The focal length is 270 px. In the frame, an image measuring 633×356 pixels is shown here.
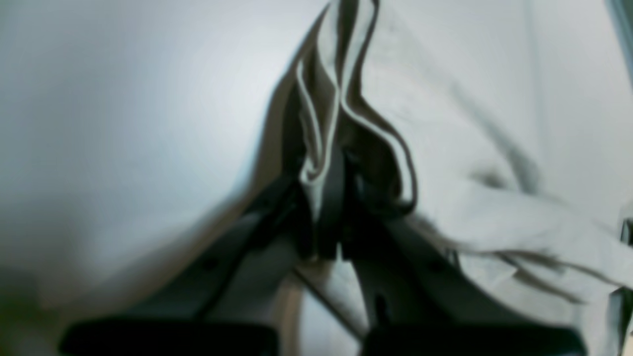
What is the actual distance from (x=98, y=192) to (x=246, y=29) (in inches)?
3.50

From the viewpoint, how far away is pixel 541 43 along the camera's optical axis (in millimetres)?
220

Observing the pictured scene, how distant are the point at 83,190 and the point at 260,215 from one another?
0.069 m

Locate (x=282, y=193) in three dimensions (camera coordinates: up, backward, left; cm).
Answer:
(-0.4, -9.2, 1.4)

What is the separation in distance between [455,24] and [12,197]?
23.4 centimetres

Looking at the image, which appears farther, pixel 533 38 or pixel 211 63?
pixel 533 38

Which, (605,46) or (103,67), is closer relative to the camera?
(103,67)

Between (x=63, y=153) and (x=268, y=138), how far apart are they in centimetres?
7.3

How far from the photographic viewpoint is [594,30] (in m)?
0.262

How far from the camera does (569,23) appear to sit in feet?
0.791

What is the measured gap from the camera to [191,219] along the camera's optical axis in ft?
0.359

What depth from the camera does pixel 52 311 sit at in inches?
3.63

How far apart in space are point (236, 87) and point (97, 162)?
0.195ft

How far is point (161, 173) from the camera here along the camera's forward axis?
0.344 ft

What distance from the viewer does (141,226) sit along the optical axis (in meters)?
0.103

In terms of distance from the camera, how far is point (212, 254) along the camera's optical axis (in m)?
0.067

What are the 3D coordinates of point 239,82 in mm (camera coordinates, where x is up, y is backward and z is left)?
(43, -118, 36)

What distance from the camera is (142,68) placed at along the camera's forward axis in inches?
4.04

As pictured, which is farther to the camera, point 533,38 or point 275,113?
point 533,38

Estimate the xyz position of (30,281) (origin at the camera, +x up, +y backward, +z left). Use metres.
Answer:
(-0.034, -0.089, 0.099)
